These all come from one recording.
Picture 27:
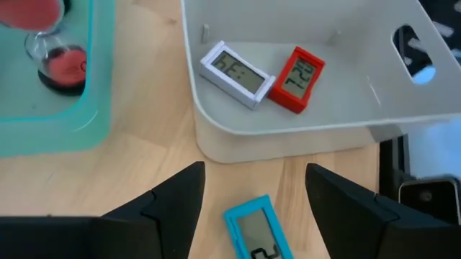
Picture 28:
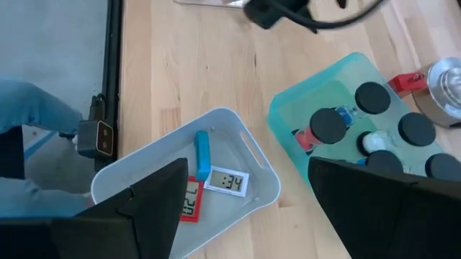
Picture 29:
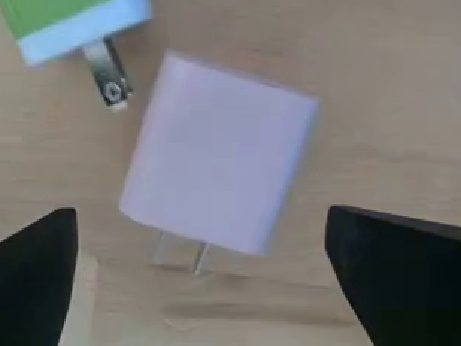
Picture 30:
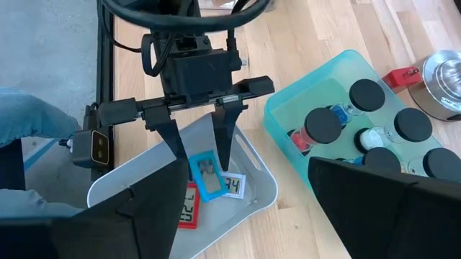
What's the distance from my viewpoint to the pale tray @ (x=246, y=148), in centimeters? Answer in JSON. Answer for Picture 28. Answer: {"result_cm": 33.4}
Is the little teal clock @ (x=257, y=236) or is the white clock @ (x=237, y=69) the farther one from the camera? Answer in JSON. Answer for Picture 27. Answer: {"result": "white clock"}
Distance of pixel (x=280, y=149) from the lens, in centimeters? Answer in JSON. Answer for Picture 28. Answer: {"result_cm": 38.3}
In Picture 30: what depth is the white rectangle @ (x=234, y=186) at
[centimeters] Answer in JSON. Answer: {"result_cm": 34.2}
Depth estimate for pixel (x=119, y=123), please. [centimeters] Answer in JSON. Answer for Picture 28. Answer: {"result_cm": 37.1}
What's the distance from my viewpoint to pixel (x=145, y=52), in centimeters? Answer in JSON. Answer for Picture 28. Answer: {"result_cm": 41.0}
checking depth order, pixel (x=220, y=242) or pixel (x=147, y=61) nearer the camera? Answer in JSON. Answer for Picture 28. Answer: {"result": "pixel (x=220, y=242)"}
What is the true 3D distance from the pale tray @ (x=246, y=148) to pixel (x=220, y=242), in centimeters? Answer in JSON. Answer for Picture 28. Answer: {"result_cm": 14.0}
